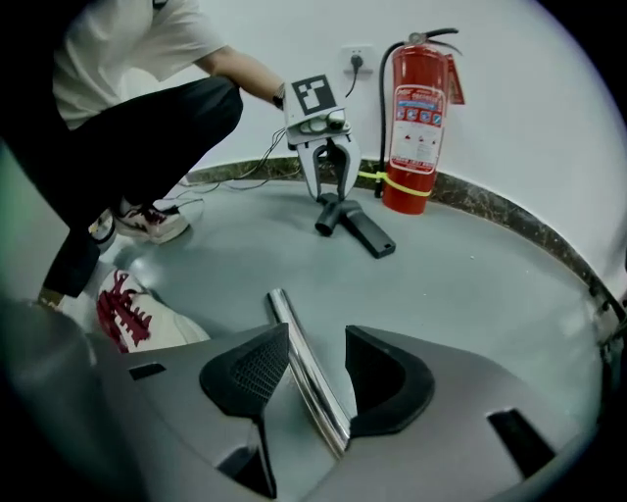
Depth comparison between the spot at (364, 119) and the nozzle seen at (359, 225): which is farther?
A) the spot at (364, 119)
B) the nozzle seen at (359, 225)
A) the spot at (364, 119)
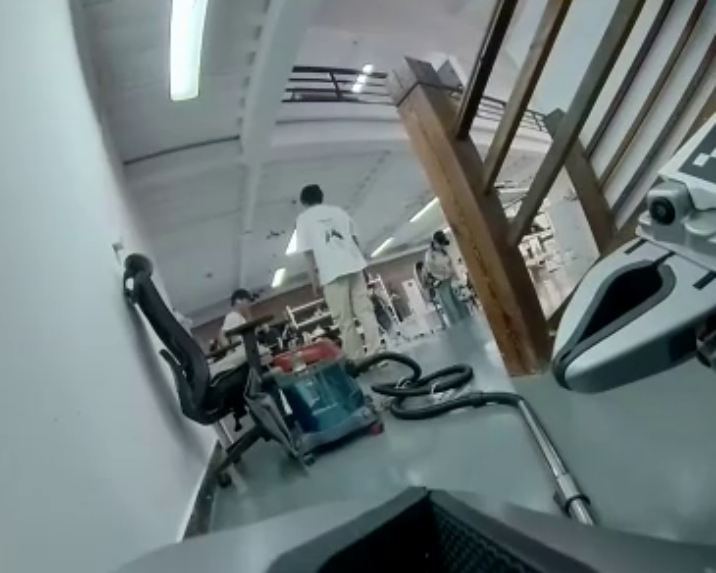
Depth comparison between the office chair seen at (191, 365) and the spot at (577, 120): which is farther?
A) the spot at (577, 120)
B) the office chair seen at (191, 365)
B) the office chair seen at (191, 365)
